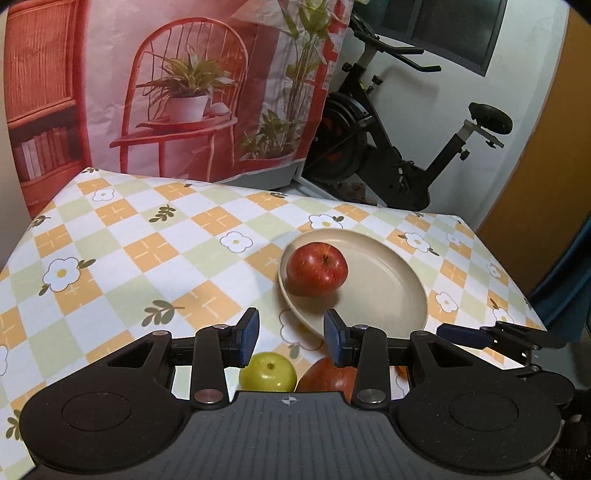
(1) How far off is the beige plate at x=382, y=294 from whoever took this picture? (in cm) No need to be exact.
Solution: The beige plate at x=382, y=294 sits about 35 cm away.
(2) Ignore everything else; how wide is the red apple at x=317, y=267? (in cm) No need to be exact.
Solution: Probably around 7 cm.
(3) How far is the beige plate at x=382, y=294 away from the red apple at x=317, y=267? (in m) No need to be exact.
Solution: roughly 0.12 m
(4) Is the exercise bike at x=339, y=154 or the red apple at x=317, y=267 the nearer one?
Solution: The red apple sits closer.
